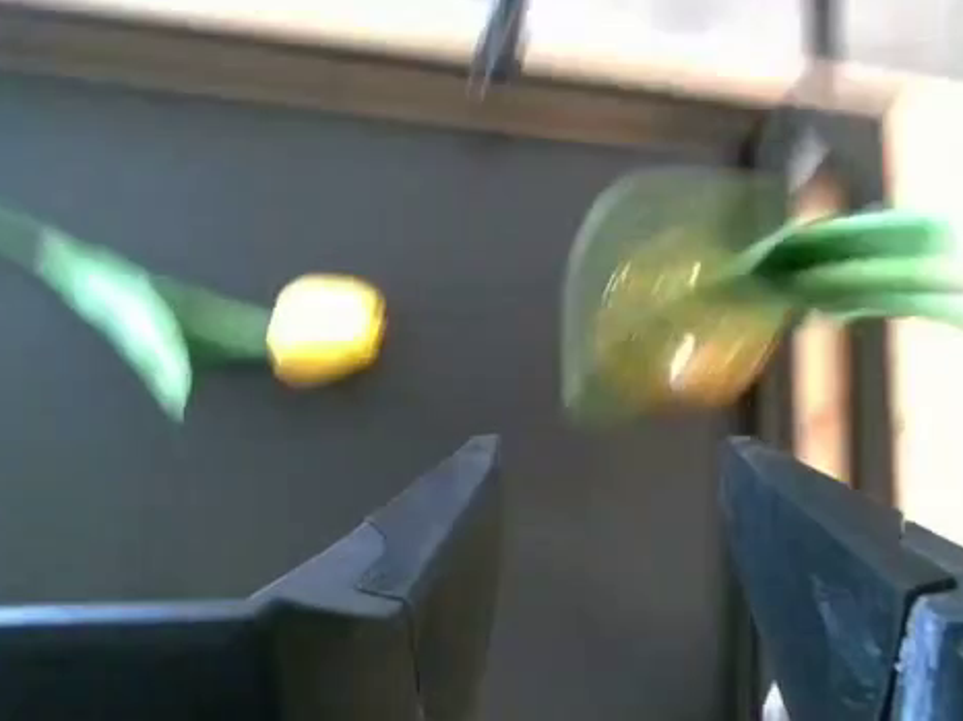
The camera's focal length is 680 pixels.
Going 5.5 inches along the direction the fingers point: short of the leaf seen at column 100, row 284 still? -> Yes
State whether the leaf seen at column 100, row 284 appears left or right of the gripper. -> left
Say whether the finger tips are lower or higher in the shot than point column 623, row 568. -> Higher
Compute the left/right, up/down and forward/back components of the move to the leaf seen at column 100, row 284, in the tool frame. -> Left by 8.8 inches / down by 0.9 inches / forward by 7.9 inches
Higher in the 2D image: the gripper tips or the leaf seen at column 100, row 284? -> The leaf seen at column 100, row 284
